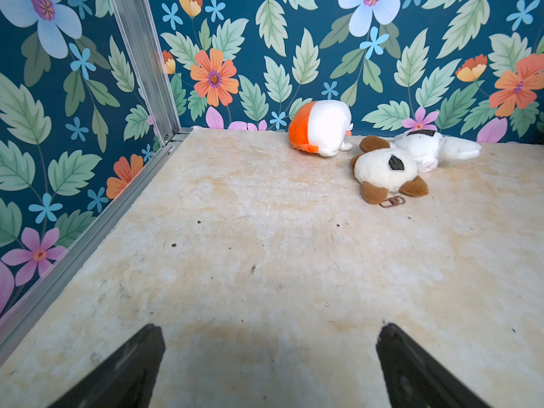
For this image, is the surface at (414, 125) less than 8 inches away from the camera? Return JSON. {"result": false}
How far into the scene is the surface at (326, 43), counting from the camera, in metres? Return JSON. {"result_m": 0.360}
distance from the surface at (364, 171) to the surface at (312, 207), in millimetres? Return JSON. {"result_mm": 82}
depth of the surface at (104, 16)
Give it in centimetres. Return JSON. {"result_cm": 33.2}
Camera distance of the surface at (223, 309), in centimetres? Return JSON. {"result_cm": 18.9}
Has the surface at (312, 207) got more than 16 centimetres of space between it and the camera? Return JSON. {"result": true}
